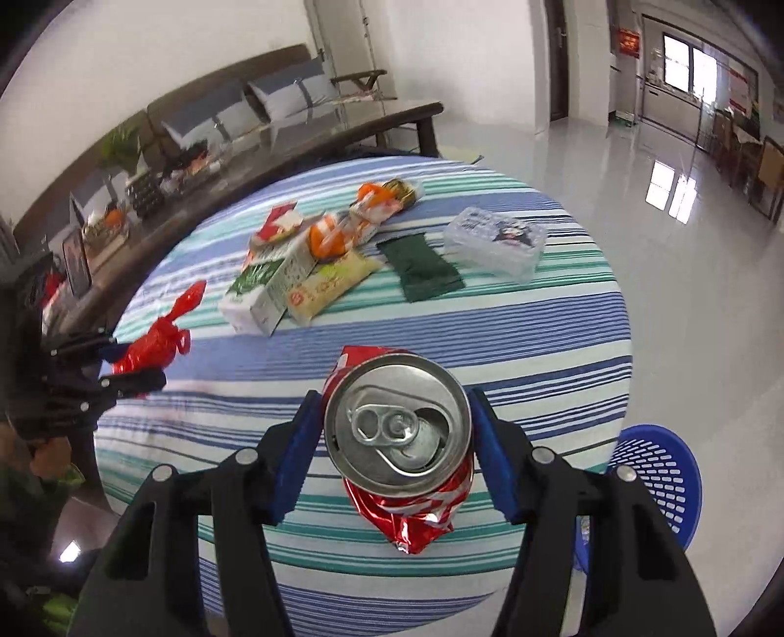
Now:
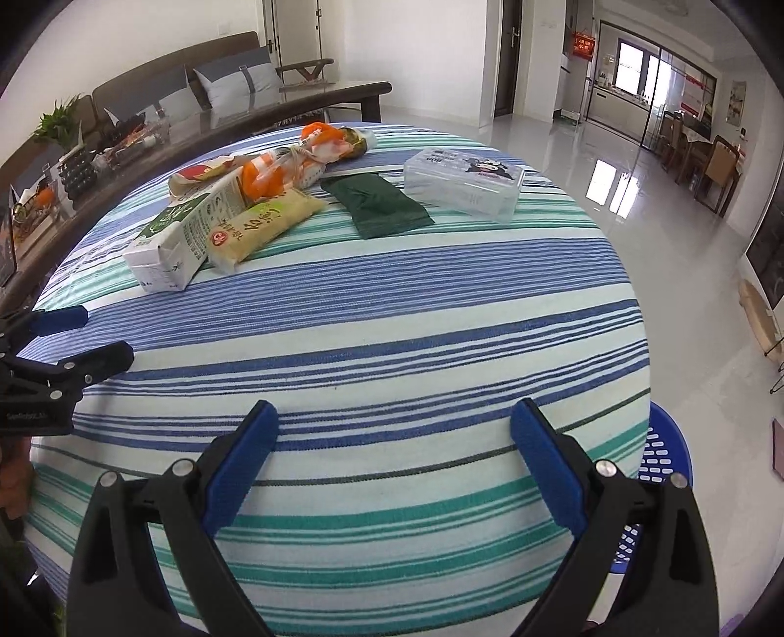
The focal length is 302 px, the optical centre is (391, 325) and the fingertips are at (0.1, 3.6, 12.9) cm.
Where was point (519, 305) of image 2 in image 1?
[516, 364]
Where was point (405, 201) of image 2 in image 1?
[443, 266]
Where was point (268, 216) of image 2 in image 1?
[334, 279]
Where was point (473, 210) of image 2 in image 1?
[499, 271]
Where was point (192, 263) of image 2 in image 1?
[275, 315]
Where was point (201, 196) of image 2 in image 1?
[278, 260]
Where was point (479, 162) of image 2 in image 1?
[507, 226]
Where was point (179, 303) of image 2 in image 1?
[266, 346]
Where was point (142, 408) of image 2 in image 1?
[243, 424]
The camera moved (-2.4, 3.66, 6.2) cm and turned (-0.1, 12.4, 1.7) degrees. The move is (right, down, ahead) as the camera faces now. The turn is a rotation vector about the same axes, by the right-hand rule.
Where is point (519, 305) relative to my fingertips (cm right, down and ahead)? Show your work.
In image 1: (516, 364)
Lens distortion: small
Without the rotation = (516, 364) rotated by (0.1, -12.4, -1.7) degrees = (446, 359)
Disparity in x = 446 − 519 = -73 px
Pixels from centre = 446 − 391 = 55 px
Depth = (focal length × move right − pixels from centre × move ahead) ÷ disparity = (302 × (-2.4) − 55 × 6.2) ÷ (-73) = (-724.8 − 341) ÷ (-73) = -1065.8 ÷ (-73) = 14.6 cm
Right of the camera ≈ 6.7 cm
Down from the camera ≈ -1.1 cm
Offset = (right, down, depth) − fingertips = (6.7, -1.1, 14.6) − (0.1, 3.6, 12.9) = (6.6, -4.7, 1.7) cm
Between the fingers? no
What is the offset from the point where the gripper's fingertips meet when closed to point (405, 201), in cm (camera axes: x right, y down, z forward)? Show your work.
In image 1: (443, 266)
Lens distortion: too large to triangulate
Depth ≈ 20.4 cm
Right of the camera ≈ 1.0 cm
Down from the camera ≈ -8.9 cm
Offset = (right, down, depth) − fingertips = (1.0, -8.9, 20.4) − (0.1, 3.6, 12.9) = (0.9, -12.5, 7.5) cm
Between the fingers? no
